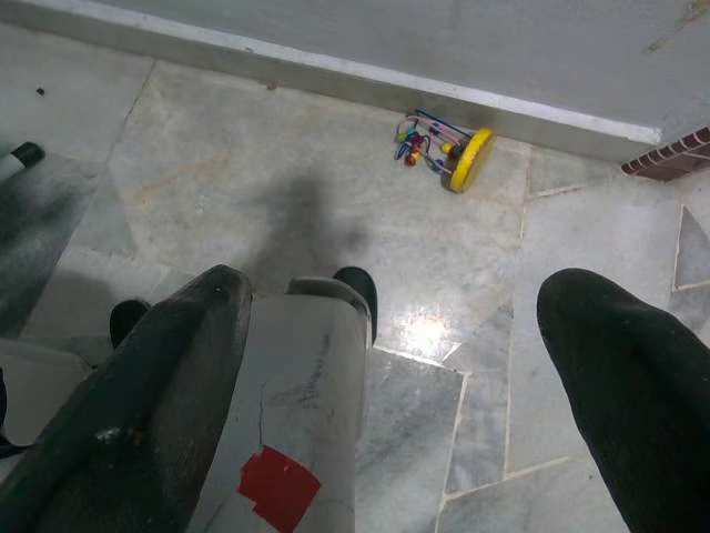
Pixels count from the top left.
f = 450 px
What's the z-distance of the small bead-maze toy near (445, 149) from the camera, in cm?
Answer: It's roughly 61.4 cm from the lens.
how far the small bead-maze toy near (445, 149) from the spot at (373, 160)
In cm, please.
Answer: I'd say 10.0 cm.
How far is the spot at (32, 271) to the spot at (514, 503), in cm?
Answer: Close to 75.1 cm.
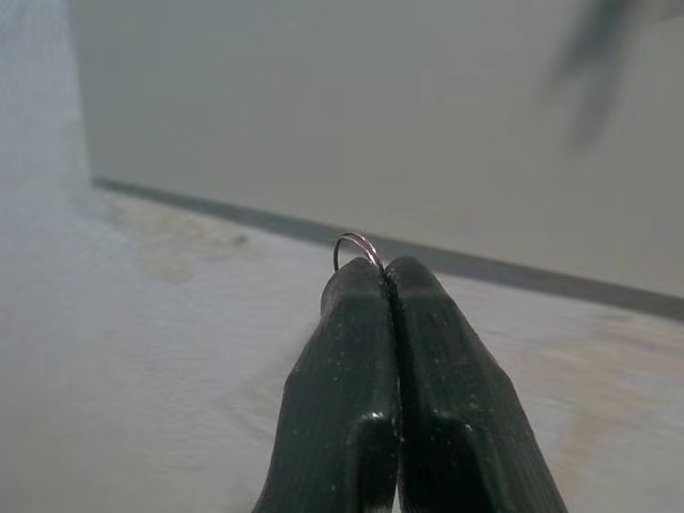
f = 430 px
What's the z-distance of the spot at (643, 62) from the camera, in cm?
Answer: It's roughly 14.3 cm from the lens.
how far the spot at (607, 394) from the spot at (509, 252)
In cm, please.
Answer: I'd say 8.1 cm.
How far is the spot at (158, 492) to the spot at (643, 62), in cm?
Answer: Close to 38.5 cm.
